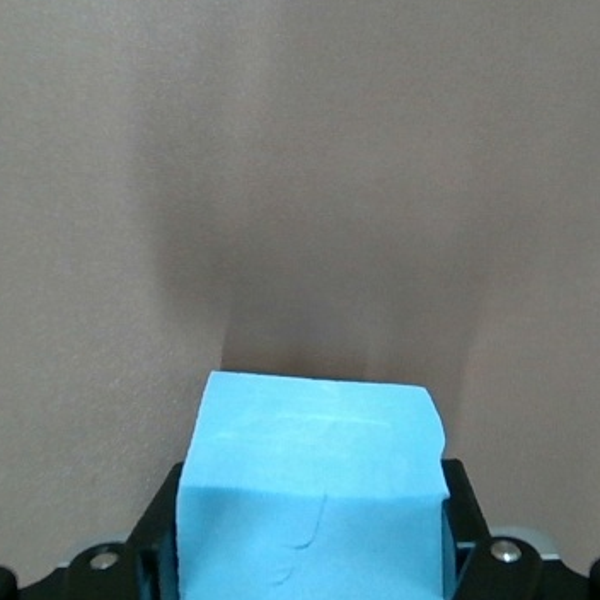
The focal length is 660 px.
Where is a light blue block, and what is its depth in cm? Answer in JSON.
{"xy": [311, 495], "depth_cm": 12.5}
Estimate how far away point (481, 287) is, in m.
0.197
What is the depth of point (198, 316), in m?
0.187
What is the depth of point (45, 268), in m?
0.179
